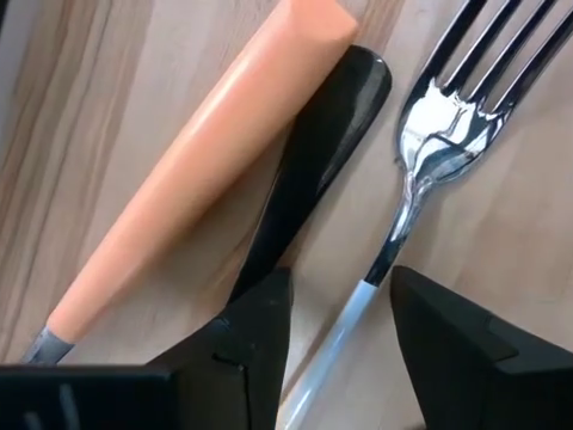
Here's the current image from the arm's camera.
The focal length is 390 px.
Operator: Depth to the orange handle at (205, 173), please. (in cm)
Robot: approx. 8.3 cm
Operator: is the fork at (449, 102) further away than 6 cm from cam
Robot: yep
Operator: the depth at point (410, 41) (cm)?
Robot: approx. 8.3 cm
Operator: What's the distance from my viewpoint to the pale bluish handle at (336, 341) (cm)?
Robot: approx. 9.9 cm
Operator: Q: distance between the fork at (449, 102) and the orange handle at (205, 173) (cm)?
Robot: approx. 5.6 cm
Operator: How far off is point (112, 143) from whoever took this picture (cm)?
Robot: approx. 9.2 cm
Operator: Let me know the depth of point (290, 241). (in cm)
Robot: approx. 9.4 cm
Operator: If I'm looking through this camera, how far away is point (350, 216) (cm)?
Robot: approx. 9.1 cm
